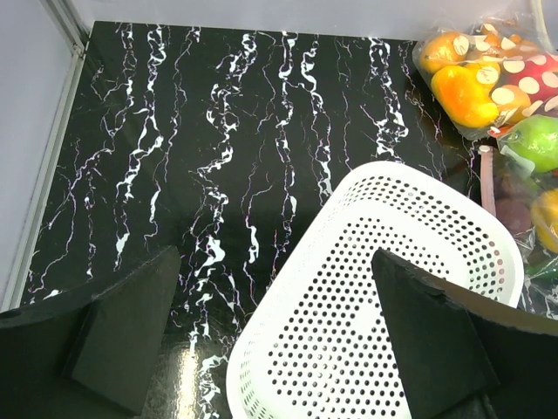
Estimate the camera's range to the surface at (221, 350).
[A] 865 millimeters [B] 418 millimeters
[B]
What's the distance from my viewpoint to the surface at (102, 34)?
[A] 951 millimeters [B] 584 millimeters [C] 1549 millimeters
[B]
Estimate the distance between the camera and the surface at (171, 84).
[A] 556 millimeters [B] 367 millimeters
[A]
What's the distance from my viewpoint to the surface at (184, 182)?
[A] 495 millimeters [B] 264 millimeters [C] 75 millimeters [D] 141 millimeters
[A]
